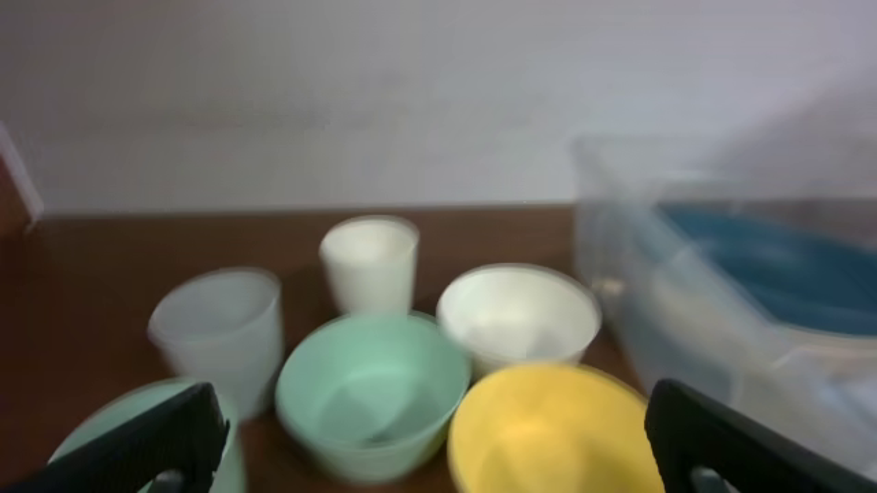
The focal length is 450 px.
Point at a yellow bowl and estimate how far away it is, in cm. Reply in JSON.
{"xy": [550, 419], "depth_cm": 29.3}
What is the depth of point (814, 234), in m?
0.408
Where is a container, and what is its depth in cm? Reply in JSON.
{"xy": [789, 371], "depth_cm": 16.8}
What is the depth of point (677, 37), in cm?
54.3
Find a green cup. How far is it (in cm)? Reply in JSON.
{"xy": [376, 374], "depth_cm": 33.7}
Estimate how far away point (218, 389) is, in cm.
27.7
